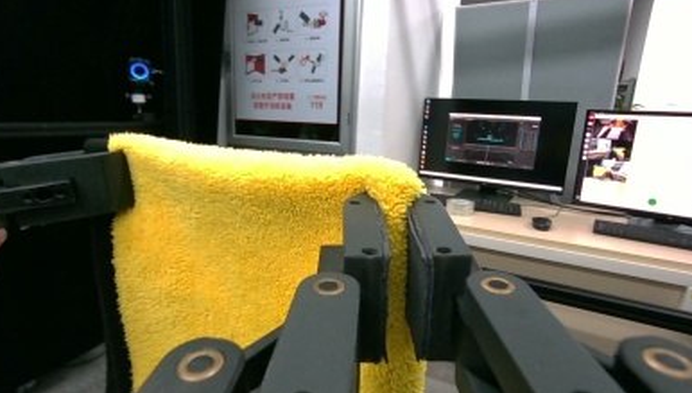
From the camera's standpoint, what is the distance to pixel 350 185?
113 mm

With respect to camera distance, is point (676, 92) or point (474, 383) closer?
point (474, 383)

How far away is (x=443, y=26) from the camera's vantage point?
186.4 cm

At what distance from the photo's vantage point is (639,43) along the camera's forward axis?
2366 millimetres

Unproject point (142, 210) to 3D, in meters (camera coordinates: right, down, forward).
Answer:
(-0.086, 0.006, 0.166)

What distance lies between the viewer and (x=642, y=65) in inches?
103.05

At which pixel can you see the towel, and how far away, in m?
[244,252], 0.140 m

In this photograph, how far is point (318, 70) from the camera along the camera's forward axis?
58.16 inches

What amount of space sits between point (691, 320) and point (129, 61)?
1777 mm

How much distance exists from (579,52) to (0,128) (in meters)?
2.009

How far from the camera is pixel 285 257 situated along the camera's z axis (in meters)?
0.132

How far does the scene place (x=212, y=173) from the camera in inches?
5.49

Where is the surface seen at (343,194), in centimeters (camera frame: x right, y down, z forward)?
(-0.1, -0.1, 11.5)

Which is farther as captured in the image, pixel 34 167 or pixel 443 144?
pixel 443 144

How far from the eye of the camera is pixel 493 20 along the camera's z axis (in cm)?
173.9

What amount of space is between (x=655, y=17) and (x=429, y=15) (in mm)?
1940

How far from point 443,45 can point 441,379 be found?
1541 mm

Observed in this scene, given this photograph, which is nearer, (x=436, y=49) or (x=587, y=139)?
(x=587, y=139)
